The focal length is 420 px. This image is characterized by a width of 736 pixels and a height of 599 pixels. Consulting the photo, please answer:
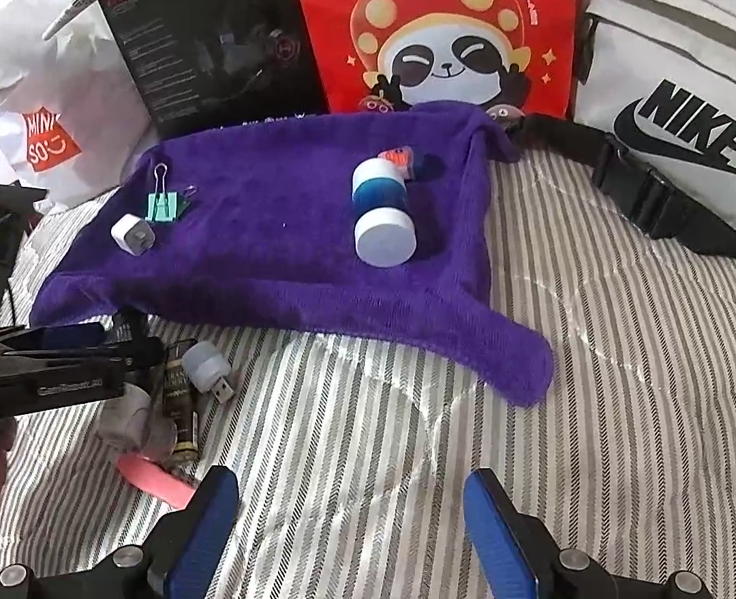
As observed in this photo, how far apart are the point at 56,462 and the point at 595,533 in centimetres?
32.1

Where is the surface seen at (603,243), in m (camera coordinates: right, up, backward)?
(0.163, 0.045, -0.257)

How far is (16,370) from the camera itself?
13.6cm

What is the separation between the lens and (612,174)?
0.270 m

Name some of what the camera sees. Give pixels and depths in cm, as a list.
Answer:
- striped bedding [650,449]: 16.2 cm

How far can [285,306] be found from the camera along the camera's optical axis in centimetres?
21.9

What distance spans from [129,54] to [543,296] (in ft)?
1.521

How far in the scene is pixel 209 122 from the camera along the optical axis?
1.366 feet

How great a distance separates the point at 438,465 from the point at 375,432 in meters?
0.035

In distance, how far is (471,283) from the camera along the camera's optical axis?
199 mm

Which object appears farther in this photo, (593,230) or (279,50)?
(279,50)

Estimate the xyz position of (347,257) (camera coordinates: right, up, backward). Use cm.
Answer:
(-1.3, 2.7, -27.1)

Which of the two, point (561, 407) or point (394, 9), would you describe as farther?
point (394, 9)

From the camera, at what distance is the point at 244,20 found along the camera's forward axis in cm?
32.3

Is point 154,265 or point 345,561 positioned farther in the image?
point 154,265

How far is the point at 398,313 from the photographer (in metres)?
0.200

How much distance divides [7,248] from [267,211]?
20.9 cm

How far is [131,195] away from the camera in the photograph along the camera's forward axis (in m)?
0.361
